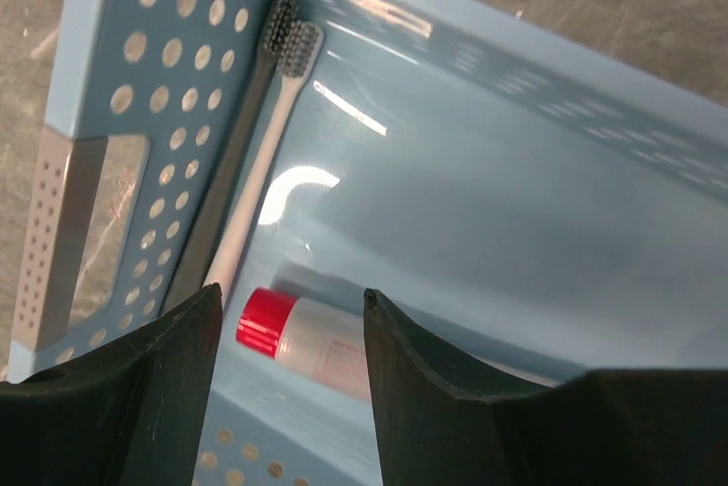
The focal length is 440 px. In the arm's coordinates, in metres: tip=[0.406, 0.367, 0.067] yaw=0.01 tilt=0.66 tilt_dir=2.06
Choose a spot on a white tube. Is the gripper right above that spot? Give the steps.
White tube: at (305, 335)
Going straight down, the gripper lands at: (331, 254)
Error right in the image: about -0.002 m
Error up in the image: about -0.026 m
Image right, in the arm's axes = (cos(yaw), sin(yaw)) = (cos(0.01), sin(0.01)) = (1.000, 0.010)
Image up, in the arm's axes = (-sin(yaw), cos(yaw)) = (-0.010, 1.000)
Move = error right * image right + error up * image up = -0.002 * (1.000, 0.010) + (-0.026) * (-0.010, 1.000) = (-0.002, -0.026) m
Goal = tip + move = (0.406, 0.367) + (-0.002, -0.026) = (0.404, 0.341) m
Length of the move = sqrt((-0.002)^2 + (-0.026)^2) = 0.026 m
Lined up (within 0.02 m)? 0.026 >= 0.02, so no
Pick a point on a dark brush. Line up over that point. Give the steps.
Dark brush: at (218, 203)
Going straight down, the gripper lands at: (331, 254)
Error right in the image: about -0.050 m
Error up in the image: about 0.020 m
Image right, in the arm's axes = (cos(yaw), sin(yaw)) = (cos(0.01), sin(0.01)) = (1.000, 0.010)
Image up, in the arm's axes = (-sin(yaw), cos(yaw)) = (-0.010, 1.000)
Move = error right * image right + error up * image up = -0.050 * (1.000, 0.010) + 0.020 * (-0.010, 1.000) = (-0.050, 0.019) m
Goal = tip + move = (0.406, 0.367) + (-0.050, 0.019) = (0.356, 0.386) m
Length of the move = sqrt((-0.050)^2 + 0.019^2) = 0.053 m
Lined up before moving (within 0.02 m)? 0.053 >= 0.02, so no
